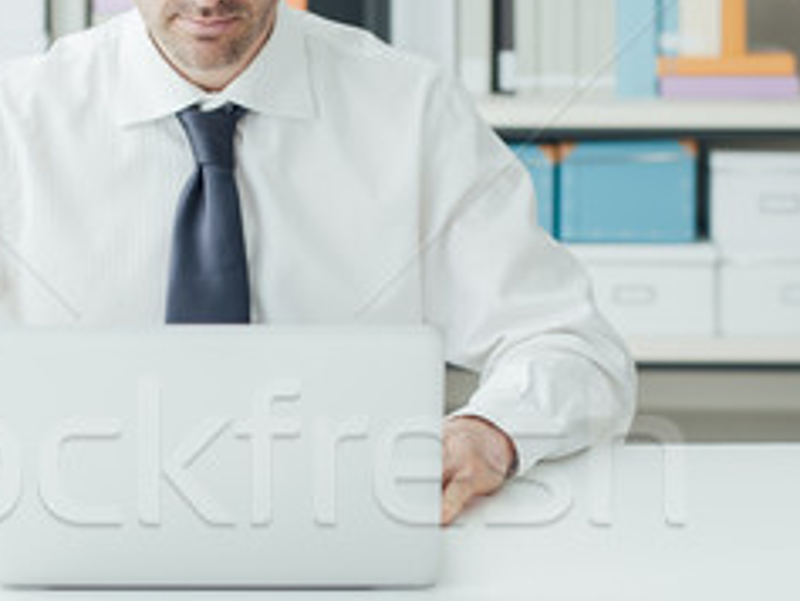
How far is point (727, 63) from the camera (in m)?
3.699
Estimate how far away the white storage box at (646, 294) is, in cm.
373.6
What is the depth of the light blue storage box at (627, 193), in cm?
373.2
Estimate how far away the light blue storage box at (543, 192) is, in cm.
374.4
